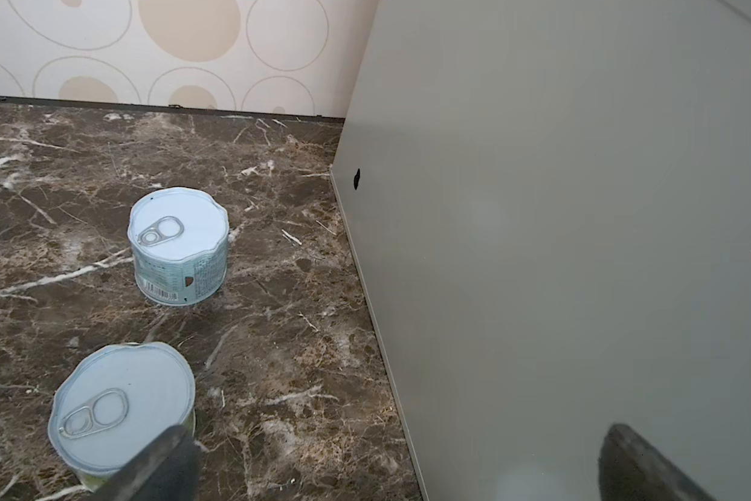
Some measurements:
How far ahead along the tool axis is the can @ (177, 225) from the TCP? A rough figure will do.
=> 24 centimeters
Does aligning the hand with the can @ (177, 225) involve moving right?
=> no
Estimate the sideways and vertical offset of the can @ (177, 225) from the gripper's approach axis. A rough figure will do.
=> left by 18 centimeters; down by 7 centimeters
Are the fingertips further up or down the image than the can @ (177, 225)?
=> down
